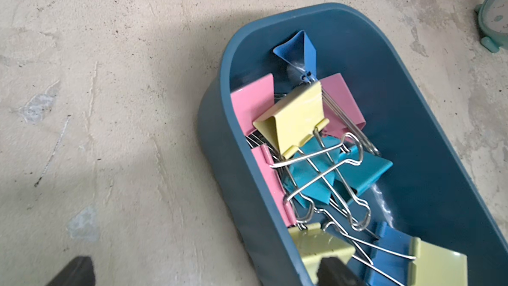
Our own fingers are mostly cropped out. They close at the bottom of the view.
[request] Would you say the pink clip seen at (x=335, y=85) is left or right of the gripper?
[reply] Hmm, right.
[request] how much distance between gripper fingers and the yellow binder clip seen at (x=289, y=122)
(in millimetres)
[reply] It measures 114 mm.
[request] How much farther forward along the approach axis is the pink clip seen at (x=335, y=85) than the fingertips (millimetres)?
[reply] Approximately 152 mm.
